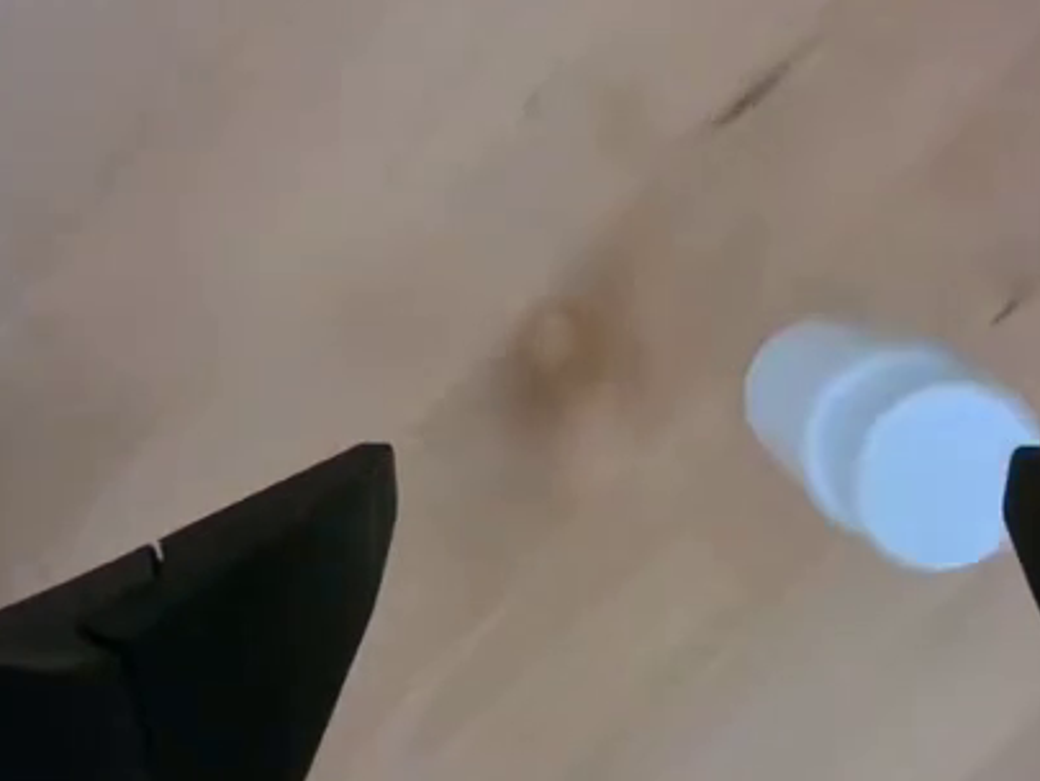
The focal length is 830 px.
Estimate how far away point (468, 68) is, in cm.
19.9
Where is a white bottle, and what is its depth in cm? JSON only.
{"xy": [882, 420], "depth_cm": 15.4}
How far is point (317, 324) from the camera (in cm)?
20.5
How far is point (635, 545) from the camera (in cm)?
22.1
